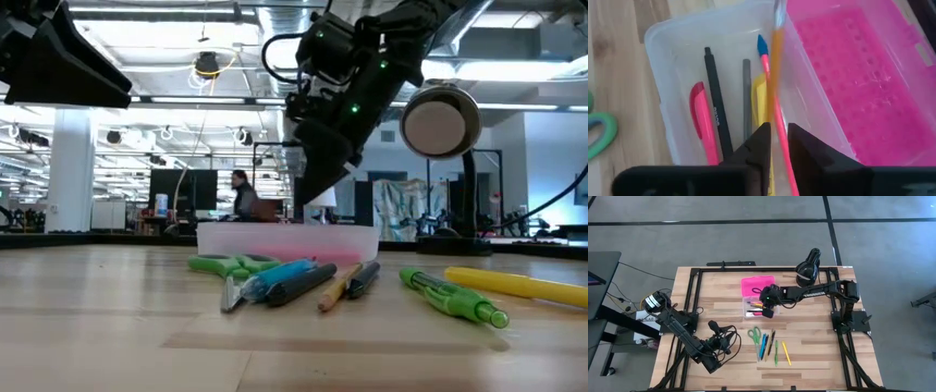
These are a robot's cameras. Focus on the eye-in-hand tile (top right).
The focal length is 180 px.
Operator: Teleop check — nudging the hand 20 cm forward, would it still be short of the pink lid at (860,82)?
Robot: no
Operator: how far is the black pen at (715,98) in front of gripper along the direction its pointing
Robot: It's 6.0 cm.
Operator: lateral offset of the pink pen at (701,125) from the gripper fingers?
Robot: Just about 6.5 cm to the left.
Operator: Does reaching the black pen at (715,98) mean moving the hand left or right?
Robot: I'd say left.
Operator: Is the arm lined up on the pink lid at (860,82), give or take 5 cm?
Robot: no
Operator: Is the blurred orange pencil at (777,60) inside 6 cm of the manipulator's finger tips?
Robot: no
